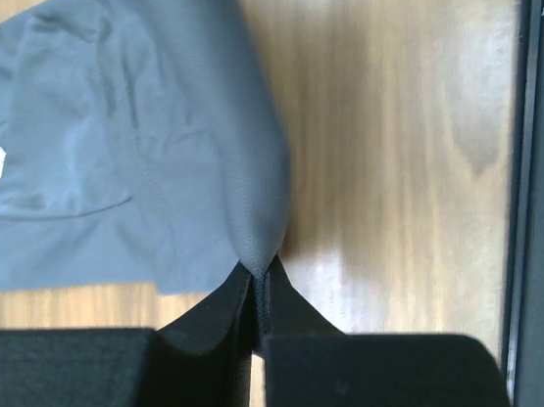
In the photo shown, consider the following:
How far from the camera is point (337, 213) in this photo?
0.229 meters

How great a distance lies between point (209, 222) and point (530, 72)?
197 millimetres

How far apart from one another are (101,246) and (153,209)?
2.13 inches

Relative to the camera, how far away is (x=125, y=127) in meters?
0.264

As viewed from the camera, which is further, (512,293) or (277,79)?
(277,79)

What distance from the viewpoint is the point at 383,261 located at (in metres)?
0.221

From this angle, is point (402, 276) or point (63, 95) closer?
point (402, 276)

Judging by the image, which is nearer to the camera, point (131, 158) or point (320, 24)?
point (320, 24)

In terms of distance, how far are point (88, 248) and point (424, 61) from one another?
0.842ft

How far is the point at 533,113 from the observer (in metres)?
0.193

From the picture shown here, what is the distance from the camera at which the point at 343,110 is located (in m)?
0.224

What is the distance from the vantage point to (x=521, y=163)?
195mm

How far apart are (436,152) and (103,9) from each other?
0.240 metres

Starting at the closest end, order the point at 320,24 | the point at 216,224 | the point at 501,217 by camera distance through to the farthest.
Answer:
the point at 501,217, the point at 320,24, the point at 216,224

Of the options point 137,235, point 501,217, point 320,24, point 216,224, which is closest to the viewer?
point 501,217

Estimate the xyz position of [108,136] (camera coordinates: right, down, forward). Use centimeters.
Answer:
(-11.4, -4.7, 27.0)

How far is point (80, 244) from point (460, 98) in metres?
0.271

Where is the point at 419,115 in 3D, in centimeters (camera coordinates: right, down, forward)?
(8.1, -4.8, 21.1)

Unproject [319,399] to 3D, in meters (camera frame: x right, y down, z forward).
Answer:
(0.004, 0.015, 0.029)

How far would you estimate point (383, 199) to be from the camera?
0.720 ft

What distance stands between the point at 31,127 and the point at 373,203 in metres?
0.260

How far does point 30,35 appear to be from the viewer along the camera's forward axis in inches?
11.11

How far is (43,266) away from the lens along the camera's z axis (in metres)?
0.298
